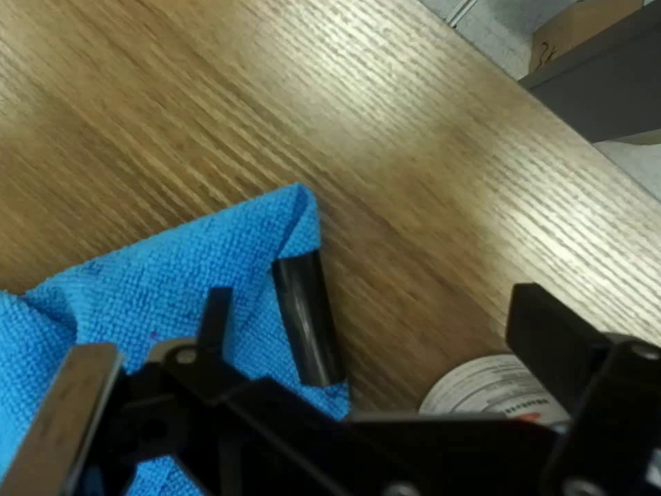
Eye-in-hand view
- In terms of distance from the camera, does the spot at (x=88, y=449) exceed the spot at (x=626, y=317)? Reply YES or NO.
- NO.
- I need the actual distance from the spot at (x=396, y=304) to the can located at (x=485, y=385), not the on-screen one. Give it in mm. Roughly is fine.
- About 39 mm.
- What depth does the camera see the can located at (x=485, y=385) at in mm? Roughly is fine.
- About 176 mm.
- Based on this photo, what's the distance between the spot at (x=289, y=142) and the spot at (x=88, y=449) in mm? Roughly is fine.
- About 124 mm.
- depth of the spot at (x=435, y=275)
Give it in mm. Roughly is fine.
- About 184 mm.
- What is the depth value of the spot at (x=478, y=195) in mm? Roughly is fine.
- About 182 mm.
